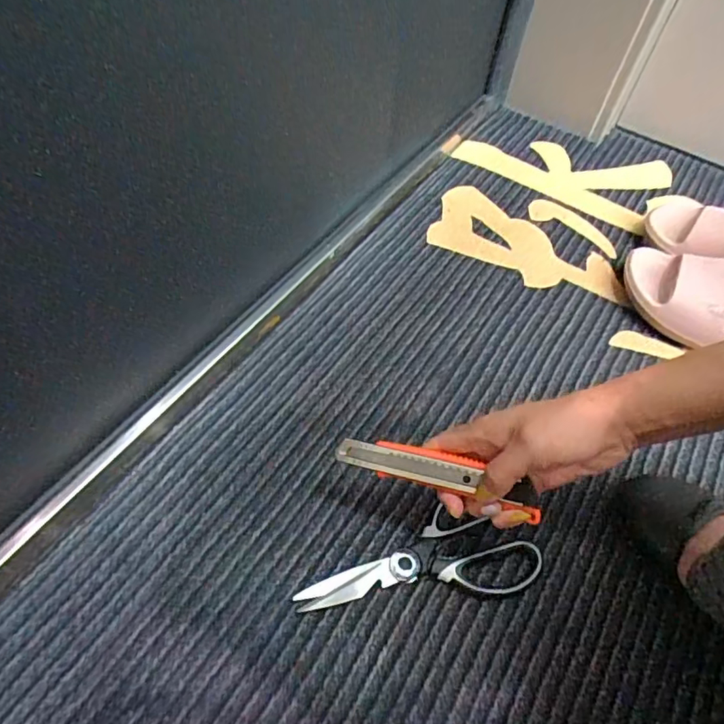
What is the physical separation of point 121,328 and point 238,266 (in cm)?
12.4

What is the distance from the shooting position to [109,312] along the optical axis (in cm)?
45.9

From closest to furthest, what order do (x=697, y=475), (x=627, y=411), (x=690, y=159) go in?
(x=627, y=411) → (x=697, y=475) → (x=690, y=159)

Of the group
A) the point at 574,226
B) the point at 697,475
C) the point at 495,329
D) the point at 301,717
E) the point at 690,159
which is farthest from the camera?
the point at 690,159

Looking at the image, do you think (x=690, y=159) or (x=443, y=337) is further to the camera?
(x=690, y=159)

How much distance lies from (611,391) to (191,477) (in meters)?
0.339

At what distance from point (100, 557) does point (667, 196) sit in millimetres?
778

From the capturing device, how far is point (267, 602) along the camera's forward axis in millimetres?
406

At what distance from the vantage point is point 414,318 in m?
0.571

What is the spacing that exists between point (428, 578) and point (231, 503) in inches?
6.81

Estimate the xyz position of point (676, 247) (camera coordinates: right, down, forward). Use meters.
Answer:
(0.364, -0.132, 0.613)

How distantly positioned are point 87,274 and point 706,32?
0.804 metres

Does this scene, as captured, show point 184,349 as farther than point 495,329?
No

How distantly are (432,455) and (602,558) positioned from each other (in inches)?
7.21

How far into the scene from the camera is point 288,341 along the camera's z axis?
0.545m

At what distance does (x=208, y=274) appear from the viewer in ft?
1.661

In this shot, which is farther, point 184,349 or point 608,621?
point 184,349

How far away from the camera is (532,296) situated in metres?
0.604

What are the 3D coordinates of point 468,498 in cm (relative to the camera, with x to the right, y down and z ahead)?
(7.7, 9.8, 38.1)

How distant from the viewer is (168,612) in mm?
398

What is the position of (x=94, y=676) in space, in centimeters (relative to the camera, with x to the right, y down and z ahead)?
(-18.7, 22.1, 37.2)

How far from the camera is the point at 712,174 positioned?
2.452 ft

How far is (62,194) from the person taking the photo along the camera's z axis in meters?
0.421
